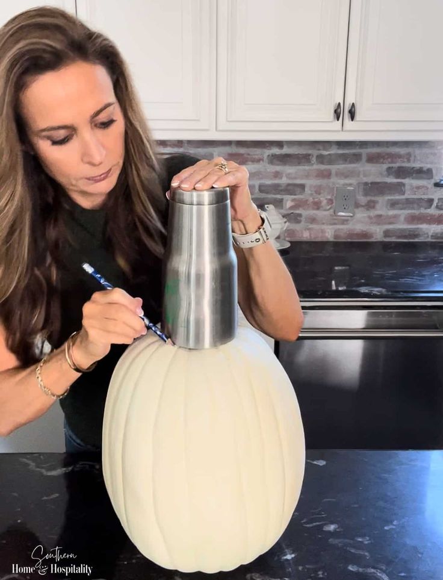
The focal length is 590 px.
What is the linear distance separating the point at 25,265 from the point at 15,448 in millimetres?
1294

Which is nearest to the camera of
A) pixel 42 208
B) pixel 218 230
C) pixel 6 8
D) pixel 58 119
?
pixel 218 230

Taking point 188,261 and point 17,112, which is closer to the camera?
point 188,261

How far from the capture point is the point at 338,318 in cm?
198

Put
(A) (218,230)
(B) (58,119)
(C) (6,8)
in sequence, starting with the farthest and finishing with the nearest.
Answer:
(C) (6,8), (B) (58,119), (A) (218,230)

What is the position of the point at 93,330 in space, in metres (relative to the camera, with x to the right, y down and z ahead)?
(-0.17, 0.05, 0.77)

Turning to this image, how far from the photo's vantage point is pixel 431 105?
2057mm

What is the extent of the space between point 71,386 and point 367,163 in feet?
5.42

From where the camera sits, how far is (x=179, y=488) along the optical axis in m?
0.64

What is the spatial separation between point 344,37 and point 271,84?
28 centimetres

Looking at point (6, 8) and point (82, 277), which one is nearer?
point (82, 277)

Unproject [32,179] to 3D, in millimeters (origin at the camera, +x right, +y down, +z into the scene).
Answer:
(-336, -196, 1051)

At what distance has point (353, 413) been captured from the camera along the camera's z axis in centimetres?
209

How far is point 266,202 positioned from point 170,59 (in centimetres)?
72

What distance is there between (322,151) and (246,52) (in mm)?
582

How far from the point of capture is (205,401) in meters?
0.65

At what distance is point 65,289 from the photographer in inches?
44.9

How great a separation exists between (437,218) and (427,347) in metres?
0.71

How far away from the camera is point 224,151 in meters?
2.39

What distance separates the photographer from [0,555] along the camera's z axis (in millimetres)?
728

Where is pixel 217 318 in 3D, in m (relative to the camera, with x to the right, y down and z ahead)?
(0.00, 0.03, 0.67)

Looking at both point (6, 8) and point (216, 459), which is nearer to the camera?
point (216, 459)

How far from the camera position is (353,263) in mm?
2252
